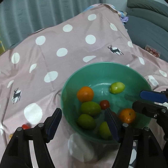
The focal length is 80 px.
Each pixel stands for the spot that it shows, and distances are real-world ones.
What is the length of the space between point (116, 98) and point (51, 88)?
0.225m

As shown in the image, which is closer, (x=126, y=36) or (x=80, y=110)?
(x=80, y=110)

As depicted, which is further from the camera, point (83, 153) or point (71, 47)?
point (71, 47)

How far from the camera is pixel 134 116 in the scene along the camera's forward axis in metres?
0.142

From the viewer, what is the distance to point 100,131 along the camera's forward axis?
0.458 feet

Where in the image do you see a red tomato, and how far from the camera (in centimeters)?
(25, 126), 16.3 centimeters

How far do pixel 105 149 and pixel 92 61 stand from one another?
32.0cm

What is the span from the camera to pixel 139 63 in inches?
13.89

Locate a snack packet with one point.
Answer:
(152,51)

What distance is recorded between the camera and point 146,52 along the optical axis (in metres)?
0.388

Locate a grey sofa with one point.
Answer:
(162, 32)

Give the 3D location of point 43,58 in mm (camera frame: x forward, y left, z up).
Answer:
(418, 242, 154)

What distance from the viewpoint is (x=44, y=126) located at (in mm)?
68

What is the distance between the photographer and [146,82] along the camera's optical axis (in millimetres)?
150

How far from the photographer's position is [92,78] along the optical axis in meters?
0.240

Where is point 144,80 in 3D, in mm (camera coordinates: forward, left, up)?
(158, -150, 10)

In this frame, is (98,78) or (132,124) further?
(98,78)

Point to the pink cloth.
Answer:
[58,64]

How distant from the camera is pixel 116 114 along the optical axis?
0.185 m

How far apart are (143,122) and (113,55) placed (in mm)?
386

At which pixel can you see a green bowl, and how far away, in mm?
[134,72], 182 mm

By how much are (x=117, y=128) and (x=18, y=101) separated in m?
0.361
